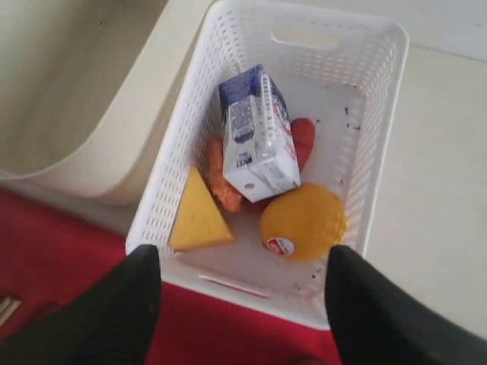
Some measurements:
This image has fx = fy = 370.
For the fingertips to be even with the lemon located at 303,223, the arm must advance 13.4 centimeters.
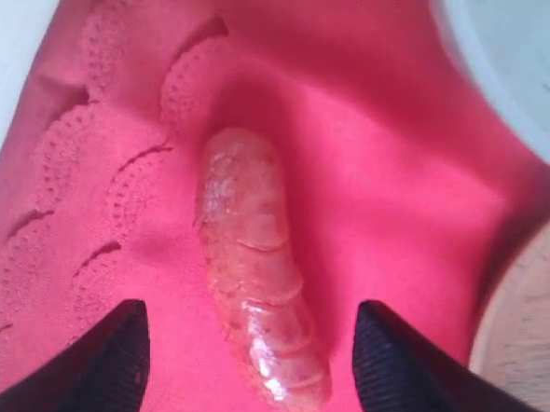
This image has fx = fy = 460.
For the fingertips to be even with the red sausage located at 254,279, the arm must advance 1.4 centimeters.
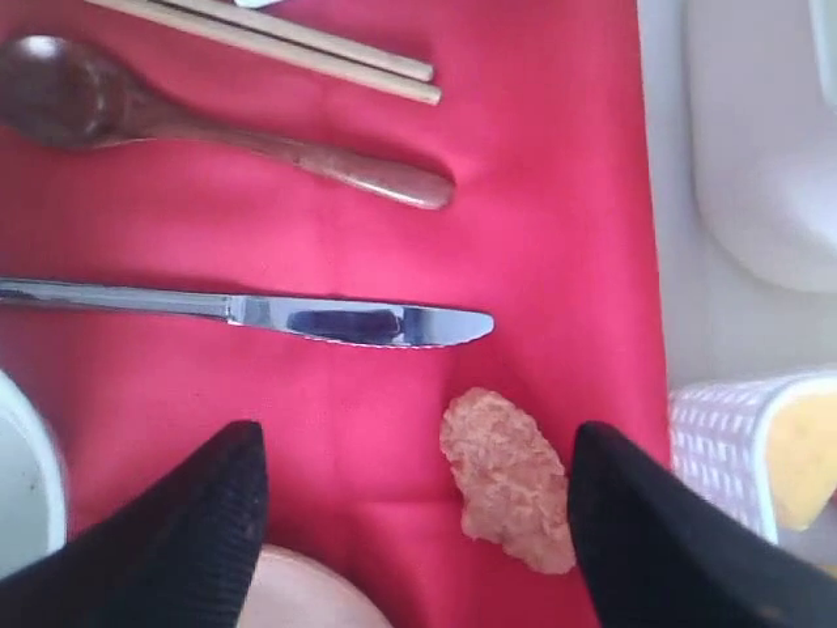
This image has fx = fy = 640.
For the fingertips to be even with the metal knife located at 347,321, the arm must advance 12.8 centimeters.
